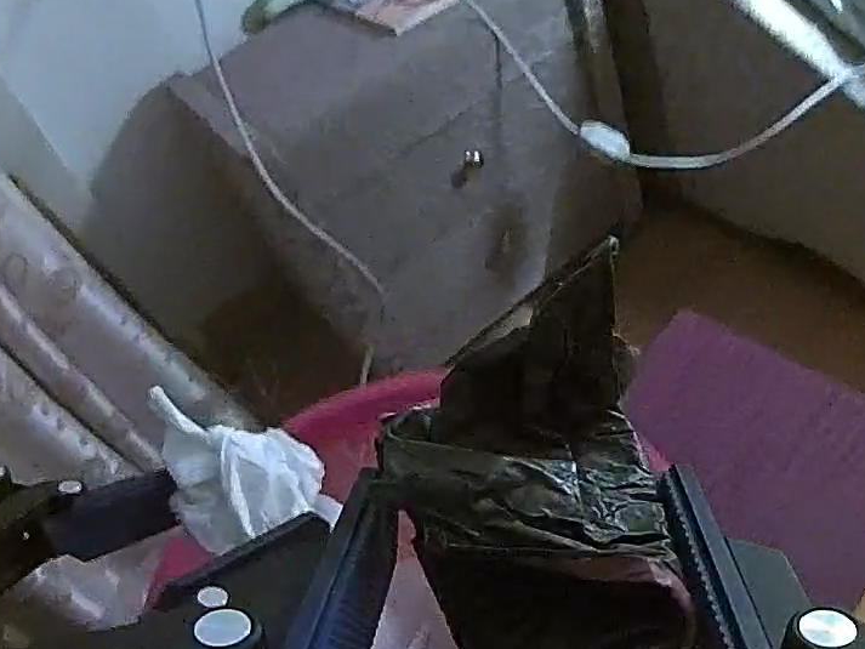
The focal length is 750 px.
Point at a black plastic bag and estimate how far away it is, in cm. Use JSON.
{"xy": [522, 482], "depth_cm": 10.2}
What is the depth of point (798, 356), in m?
0.87
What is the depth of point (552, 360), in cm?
11.4
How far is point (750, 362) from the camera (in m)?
0.45
